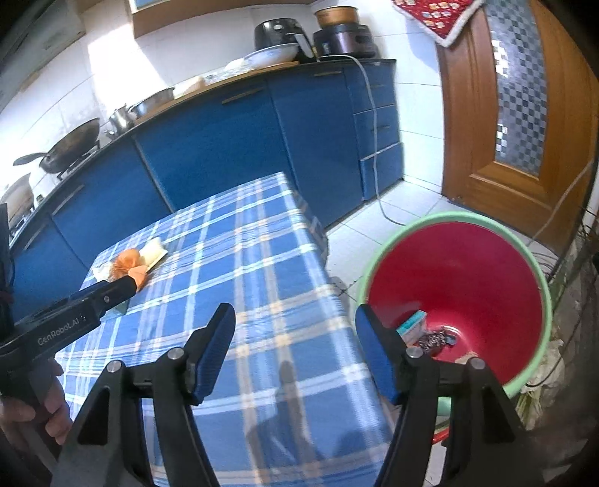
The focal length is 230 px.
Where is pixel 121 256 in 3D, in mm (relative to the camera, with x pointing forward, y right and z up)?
(290, -281, -14)

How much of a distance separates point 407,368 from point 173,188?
74.7 cm

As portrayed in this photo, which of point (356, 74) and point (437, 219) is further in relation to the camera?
point (356, 74)

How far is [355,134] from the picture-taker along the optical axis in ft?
3.140

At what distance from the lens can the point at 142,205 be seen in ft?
1.948

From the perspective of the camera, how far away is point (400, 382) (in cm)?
6.2

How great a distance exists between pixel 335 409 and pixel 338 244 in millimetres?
979

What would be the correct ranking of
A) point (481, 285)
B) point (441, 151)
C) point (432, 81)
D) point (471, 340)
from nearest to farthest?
1. point (481, 285)
2. point (471, 340)
3. point (432, 81)
4. point (441, 151)

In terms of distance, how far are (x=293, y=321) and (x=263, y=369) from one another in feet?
0.171

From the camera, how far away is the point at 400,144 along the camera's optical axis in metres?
1.170

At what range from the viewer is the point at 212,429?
13.6 centimetres

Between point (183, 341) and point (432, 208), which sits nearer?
point (183, 341)

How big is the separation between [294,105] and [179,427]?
900 millimetres

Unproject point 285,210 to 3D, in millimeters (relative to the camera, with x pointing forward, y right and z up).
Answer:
(346, -18, 57)

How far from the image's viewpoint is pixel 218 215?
1.304 feet

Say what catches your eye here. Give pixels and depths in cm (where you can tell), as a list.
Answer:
- red bin [461, 289]: 31.7 cm
- white cable [376, 150]
- small box [412, 324]: 37.1 cm

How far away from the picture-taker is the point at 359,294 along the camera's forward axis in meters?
0.250

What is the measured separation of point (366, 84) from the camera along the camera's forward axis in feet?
2.789
